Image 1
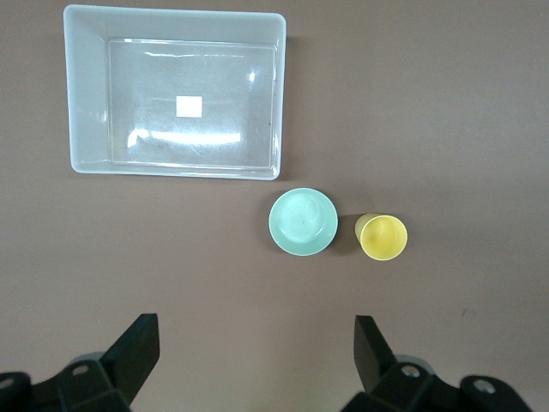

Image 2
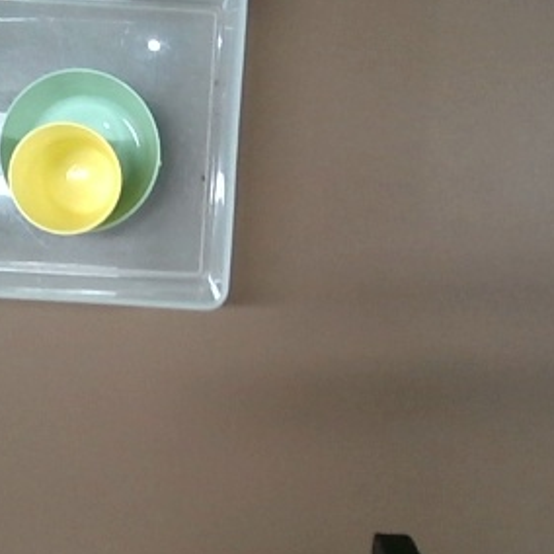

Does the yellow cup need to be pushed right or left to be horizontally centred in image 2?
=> right
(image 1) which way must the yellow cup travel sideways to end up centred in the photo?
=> left
